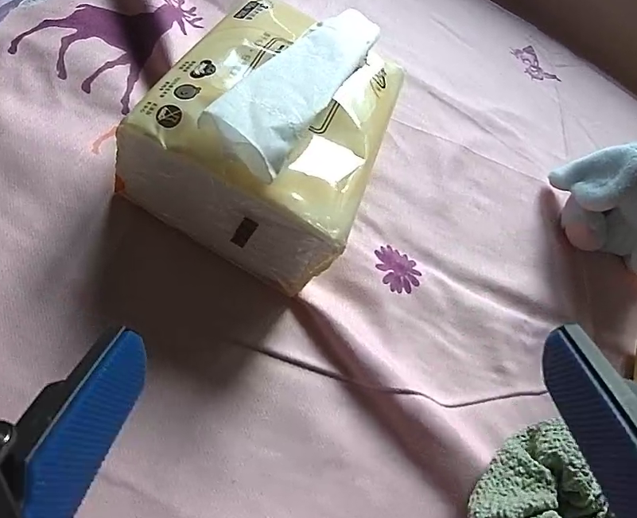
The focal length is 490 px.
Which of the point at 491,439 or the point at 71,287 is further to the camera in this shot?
the point at 491,439

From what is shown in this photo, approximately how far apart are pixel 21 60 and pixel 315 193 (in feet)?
0.57

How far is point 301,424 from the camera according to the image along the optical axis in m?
0.18

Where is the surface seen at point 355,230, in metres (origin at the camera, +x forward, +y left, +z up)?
(0.237, -0.018, 0.014)

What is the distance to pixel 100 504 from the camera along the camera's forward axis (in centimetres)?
13.8

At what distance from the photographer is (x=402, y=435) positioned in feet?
0.62

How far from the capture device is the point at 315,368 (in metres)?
0.20

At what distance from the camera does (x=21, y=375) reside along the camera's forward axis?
148 mm

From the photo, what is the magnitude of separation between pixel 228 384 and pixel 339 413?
4.5cm

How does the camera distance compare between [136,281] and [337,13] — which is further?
[337,13]

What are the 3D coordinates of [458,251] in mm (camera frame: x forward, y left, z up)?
(253, -74, 3)

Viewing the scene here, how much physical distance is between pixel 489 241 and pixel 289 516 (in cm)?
18.2

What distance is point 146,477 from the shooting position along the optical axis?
0.15m

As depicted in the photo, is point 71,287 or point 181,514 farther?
point 71,287

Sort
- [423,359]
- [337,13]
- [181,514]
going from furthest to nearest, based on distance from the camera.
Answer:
[337,13]
[423,359]
[181,514]

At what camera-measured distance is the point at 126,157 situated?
0.561 feet

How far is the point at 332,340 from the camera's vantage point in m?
0.20

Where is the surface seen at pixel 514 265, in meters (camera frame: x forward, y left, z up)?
(0.262, -0.110, -0.006)

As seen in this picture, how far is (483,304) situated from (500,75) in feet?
0.73

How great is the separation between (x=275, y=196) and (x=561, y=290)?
0.631 feet

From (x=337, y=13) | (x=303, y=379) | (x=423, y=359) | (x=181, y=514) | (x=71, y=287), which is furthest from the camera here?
(x=337, y=13)

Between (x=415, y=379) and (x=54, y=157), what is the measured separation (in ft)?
0.61

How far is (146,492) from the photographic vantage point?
0.15 m
